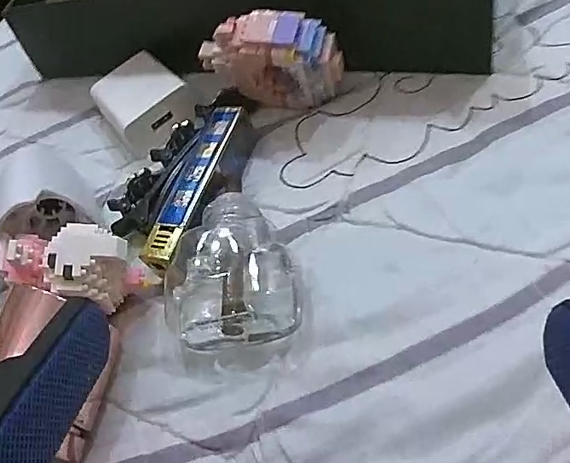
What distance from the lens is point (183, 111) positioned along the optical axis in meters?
0.25

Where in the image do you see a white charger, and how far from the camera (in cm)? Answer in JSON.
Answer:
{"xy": [146, 100], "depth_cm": 23.9}

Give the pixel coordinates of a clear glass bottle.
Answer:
(235, 288)

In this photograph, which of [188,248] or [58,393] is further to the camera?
[188,248]

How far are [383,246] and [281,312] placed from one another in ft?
0.15

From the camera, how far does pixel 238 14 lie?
230 mm

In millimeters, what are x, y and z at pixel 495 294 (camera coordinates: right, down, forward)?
(70, 23, 167)

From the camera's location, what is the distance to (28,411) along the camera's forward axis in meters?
0.08

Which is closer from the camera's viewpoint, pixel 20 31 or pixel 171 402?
pixel 171 402

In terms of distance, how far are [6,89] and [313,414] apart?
11.53 inches

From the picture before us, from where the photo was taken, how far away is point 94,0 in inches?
9.54

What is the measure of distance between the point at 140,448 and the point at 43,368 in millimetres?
94

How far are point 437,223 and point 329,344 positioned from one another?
0.196ft

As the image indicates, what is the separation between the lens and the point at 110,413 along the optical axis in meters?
0.18

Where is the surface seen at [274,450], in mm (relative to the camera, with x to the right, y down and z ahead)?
(-4, 70, 157)

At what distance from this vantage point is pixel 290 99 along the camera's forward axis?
235 millimetres

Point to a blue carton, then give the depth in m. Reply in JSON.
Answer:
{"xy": [197, 177], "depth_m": 0.207}

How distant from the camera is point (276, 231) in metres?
0.20

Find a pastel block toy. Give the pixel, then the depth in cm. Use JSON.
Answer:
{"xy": [278, 58], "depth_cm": 20.6}

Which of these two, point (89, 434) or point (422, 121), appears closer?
point (89, 434)

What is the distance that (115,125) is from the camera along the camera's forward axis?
0.25 meters
